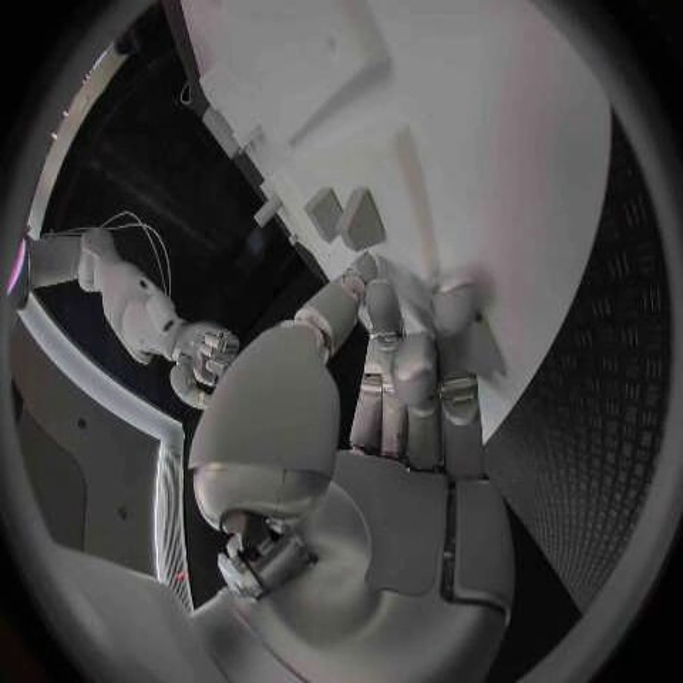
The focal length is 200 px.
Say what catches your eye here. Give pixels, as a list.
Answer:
- board (470, 143)

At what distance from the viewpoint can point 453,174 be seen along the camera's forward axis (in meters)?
0.042

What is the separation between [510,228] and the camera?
0.122ft

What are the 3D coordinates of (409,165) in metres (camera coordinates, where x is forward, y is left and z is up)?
(0.049, -0.020, 0.044)

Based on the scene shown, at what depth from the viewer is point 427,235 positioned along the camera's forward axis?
0.066 metres

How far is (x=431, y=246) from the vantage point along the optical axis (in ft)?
0.229

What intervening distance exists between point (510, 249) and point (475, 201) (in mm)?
15

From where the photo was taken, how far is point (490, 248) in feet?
0.156

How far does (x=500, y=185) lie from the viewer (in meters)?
0.032

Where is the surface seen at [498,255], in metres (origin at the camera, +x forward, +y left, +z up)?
(0.046, -0.047, 0.021)

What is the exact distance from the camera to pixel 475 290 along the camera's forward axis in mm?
65

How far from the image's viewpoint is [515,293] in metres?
0.048
